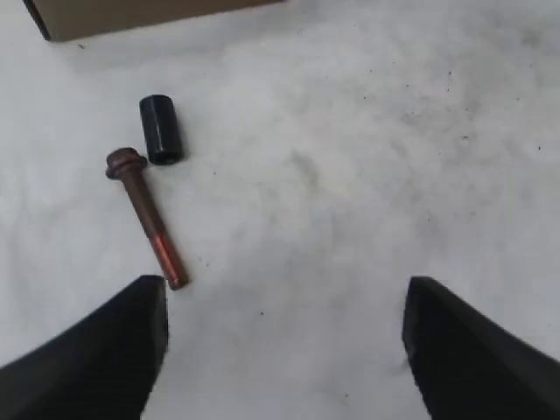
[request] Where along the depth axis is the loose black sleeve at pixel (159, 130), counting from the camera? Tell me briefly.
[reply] 21.6 centimetres from the camera.
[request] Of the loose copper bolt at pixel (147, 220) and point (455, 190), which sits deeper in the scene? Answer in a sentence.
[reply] Point (455, 190) is more distant.
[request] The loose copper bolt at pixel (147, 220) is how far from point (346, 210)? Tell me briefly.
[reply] Looks like 10.1 centimetres.
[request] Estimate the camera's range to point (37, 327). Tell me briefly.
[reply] Looks like 18.8 centimetres.
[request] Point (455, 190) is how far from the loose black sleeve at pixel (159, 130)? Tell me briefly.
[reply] Close to 16.3 centimetres.
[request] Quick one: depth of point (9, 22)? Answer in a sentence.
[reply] It's about 24.8 centimetres away.
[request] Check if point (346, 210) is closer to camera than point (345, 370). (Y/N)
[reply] N.
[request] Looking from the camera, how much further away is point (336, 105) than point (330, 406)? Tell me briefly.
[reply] 6.4 centimetres farther.
